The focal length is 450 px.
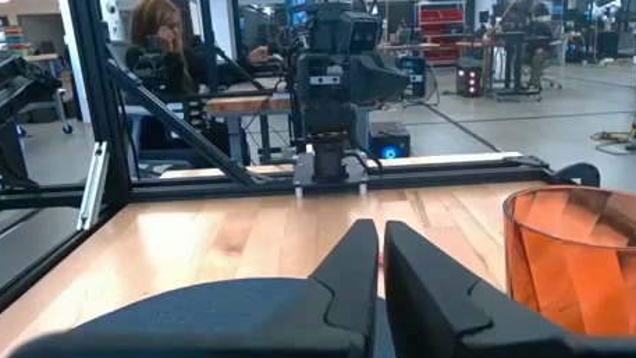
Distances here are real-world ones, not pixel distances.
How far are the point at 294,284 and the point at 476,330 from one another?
1.416 ft

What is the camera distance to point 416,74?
1.991 ft

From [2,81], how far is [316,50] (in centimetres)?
64.0

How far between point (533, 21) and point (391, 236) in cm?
579.0

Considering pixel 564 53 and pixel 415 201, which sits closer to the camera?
pixel 415 201

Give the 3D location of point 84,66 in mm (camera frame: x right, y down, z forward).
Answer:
(-355, -171, 700)

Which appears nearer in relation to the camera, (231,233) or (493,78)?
(231,233)

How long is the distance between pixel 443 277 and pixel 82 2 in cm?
75.3

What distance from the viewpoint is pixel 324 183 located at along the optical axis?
2.436 feet

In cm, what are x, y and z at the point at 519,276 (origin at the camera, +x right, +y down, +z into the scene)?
(10.8, 5.2, 23.7)

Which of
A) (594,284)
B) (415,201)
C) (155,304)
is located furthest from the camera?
(415,201)

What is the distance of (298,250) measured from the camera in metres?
0.566

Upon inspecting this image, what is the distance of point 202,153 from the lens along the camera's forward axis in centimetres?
77.2

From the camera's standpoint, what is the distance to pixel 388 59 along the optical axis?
1.903ft

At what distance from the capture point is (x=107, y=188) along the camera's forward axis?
0.742 metres

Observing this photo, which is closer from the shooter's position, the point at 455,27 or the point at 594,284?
the point at 594,284

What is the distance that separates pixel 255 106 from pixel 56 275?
1.636m

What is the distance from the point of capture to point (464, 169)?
79.7 cm

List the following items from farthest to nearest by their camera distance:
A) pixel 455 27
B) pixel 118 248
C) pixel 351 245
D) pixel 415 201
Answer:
pixel 455 27
pixel 415 201
pixel 118 248
pixel 351 245

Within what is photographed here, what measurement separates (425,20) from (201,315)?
5053 mm

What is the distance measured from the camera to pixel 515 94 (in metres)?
5.337

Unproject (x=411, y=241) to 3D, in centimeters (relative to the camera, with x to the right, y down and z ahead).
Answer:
(1.9, 1.3, 9.1)

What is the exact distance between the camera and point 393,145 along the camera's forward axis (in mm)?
3027
